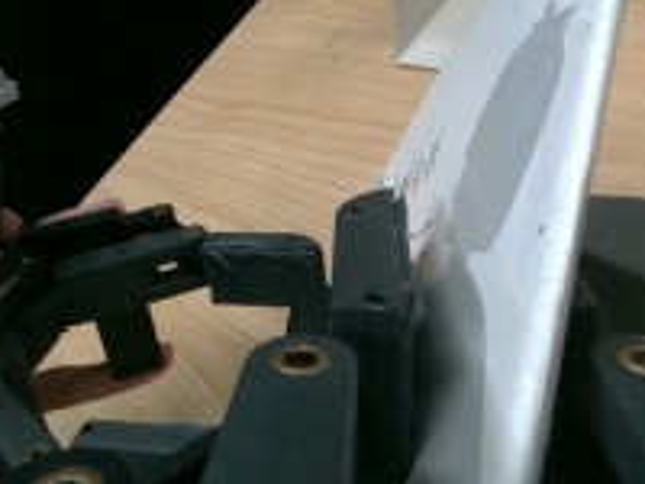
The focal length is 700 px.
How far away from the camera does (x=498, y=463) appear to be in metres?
0.066

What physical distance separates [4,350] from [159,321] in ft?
0.534

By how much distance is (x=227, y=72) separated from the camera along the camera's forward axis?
505mm

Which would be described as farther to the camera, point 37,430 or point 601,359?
point 37,430

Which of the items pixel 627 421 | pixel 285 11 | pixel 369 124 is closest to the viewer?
pixel 627 421

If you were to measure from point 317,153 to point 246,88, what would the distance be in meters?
0.131

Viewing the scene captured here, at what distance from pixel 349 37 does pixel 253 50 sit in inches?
4.25

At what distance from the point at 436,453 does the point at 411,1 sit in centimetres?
31.4

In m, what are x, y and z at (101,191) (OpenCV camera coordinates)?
(-0.161, -0.037, 0.524)

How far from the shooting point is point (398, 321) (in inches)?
3.06

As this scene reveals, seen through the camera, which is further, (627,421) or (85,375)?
(85,375)

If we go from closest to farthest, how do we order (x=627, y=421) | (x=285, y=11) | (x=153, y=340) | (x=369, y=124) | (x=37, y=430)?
(x=627, y=421), (x=37, y=430), (x=153, y=340), (x=369, y=124), (x=285, y=11)

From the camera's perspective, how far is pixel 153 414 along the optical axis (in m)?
0.323

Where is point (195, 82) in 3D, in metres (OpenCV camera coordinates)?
(-0.096, -0.122, 0.536)

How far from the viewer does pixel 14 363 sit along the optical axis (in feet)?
0.664

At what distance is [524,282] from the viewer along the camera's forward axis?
7.3cm

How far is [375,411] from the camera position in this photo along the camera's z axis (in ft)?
0.258

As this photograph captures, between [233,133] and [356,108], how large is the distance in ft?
0.341

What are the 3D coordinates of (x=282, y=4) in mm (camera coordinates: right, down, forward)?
(-29, -178, 520)

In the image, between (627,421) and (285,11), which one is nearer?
(627,421)

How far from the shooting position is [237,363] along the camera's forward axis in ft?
1.003

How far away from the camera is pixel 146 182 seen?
1.576 feet

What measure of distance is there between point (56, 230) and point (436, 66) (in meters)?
0.193
